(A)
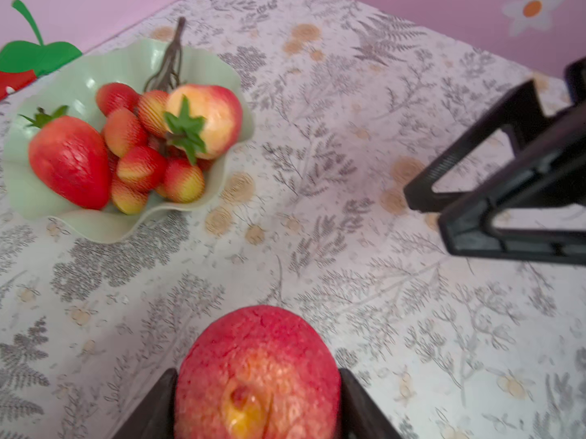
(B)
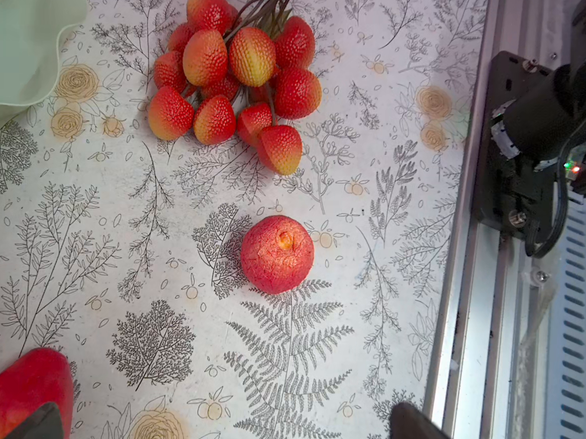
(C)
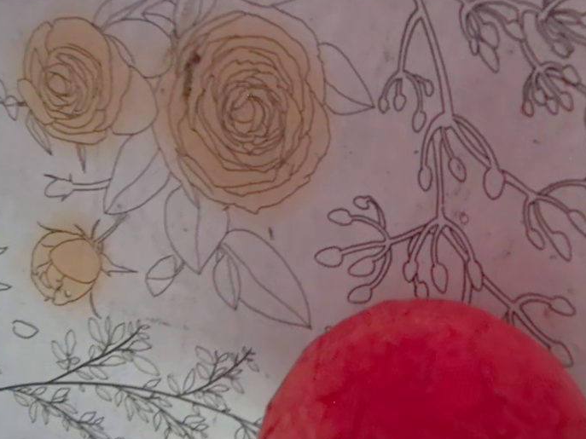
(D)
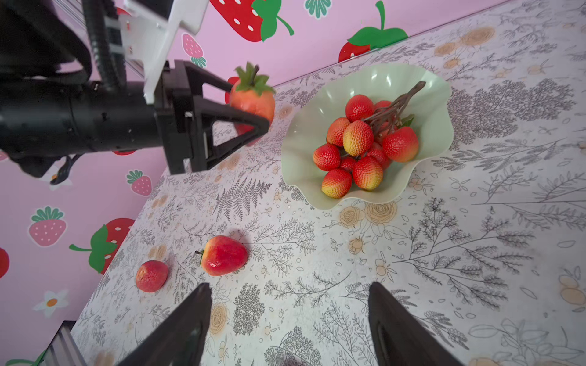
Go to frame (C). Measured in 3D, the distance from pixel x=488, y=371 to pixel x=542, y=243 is 0.033m.
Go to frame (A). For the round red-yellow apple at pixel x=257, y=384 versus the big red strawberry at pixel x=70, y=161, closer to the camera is the round red-yellow apple.
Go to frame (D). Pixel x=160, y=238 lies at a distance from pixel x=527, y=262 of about 0.641m.
